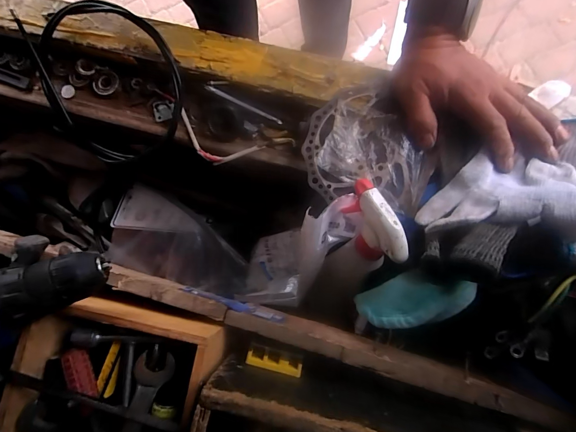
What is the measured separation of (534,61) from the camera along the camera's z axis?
103.8 cm

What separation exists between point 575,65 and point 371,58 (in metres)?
0.654

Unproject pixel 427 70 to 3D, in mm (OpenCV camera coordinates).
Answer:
(141, -146, 310)

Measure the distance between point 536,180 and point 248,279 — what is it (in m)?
0.382

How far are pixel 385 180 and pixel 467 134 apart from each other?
3.57 inches

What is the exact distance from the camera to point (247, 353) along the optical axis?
288 mm

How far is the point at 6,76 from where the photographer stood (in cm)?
42.6

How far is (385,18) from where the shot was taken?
107.5 centimetres

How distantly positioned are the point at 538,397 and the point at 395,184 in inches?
9.03

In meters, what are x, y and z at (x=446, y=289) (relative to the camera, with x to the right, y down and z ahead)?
(0.136, 0.063, 0.264)

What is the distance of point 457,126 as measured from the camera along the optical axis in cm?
31.3

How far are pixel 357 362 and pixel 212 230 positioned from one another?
296mm

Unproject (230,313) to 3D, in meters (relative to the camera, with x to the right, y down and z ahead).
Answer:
(-0.055, 0.093, 0.293)

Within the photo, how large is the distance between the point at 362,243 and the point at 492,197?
12.5 centimetres

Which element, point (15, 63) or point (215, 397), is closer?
point (215, 397)

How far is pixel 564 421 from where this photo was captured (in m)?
0.252

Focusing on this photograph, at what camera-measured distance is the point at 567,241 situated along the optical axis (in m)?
0.258

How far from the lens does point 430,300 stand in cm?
26.5

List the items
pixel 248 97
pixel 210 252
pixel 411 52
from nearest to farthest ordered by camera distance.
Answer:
1. pixel 411 52
2. pixel 248 97
3. pixel 210 252

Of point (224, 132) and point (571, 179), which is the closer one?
point (571, 179)

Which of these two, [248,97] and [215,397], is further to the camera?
[248,97]

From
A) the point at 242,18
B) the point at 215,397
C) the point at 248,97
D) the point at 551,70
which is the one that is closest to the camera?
the point at 215,397

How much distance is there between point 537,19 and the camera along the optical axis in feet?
3.376
